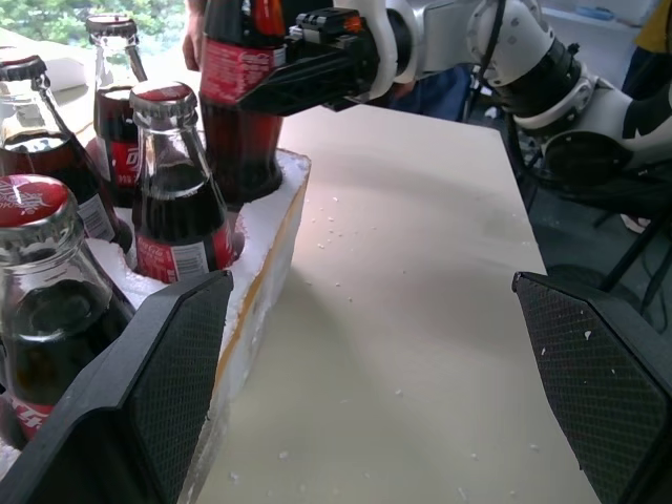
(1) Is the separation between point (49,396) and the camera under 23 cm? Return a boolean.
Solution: True
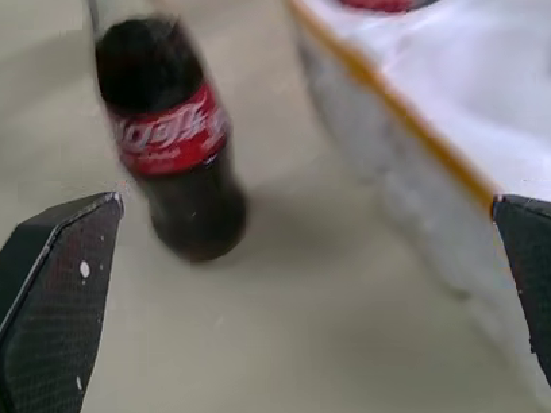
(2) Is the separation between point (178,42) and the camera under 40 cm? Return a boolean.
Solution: True
